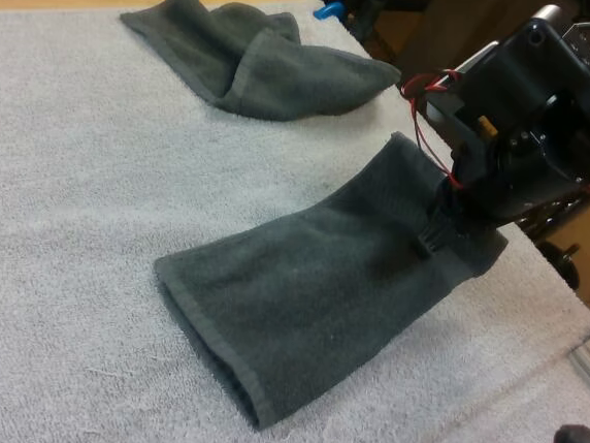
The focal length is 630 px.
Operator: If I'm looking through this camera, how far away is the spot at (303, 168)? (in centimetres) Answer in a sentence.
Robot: Along the camera's viewing axis, the spot at (303, 168) is 59 centimetres out.
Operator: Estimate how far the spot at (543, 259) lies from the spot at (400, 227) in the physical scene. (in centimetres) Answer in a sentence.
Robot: The vector from the spot at (400, 227) to the spot at (543, 259) has a length of 20 centimetres.
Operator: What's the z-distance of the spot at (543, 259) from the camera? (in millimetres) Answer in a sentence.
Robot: Seen from the camera, the spot at (543, 259) lies at a depth of 648 millimetres.
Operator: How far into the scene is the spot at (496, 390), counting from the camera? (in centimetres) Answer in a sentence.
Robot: From where the picture was taken, the spot at (496, 390) is about 51 centimetres away.
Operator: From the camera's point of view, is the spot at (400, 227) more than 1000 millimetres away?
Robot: no
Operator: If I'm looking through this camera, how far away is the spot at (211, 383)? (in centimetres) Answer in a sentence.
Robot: In this image, the depth of the spot at (211, 383) is roughly 42 centimetres.
